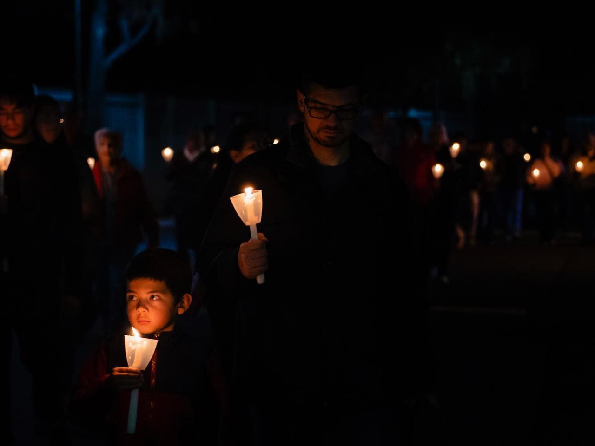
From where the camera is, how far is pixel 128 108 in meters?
30.5

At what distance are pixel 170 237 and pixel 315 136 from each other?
58.4 feet

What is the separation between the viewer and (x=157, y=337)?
176 inches

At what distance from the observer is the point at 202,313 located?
39.2 ft

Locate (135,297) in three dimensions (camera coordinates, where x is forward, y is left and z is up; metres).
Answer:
(4.58, 0.60, -0.27)

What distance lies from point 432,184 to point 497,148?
1724cm

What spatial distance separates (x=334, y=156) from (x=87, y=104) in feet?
74.1

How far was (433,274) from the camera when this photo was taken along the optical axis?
1482 centimetres

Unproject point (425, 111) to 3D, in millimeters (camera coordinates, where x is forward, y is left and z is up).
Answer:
(43421, -4474, 3906)

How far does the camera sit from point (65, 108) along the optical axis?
1008 centimetres

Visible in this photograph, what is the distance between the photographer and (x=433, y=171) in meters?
12.8

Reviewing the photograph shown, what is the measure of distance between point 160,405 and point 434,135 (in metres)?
10.7

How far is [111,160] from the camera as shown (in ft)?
32.0

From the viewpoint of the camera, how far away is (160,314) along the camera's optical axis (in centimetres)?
454

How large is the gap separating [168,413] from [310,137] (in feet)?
3.57

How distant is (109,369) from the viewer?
441cm

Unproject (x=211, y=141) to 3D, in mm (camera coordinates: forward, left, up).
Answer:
(16146, 1116, 1056)

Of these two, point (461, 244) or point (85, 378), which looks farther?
point (461, 244)

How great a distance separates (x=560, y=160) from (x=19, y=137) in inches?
664
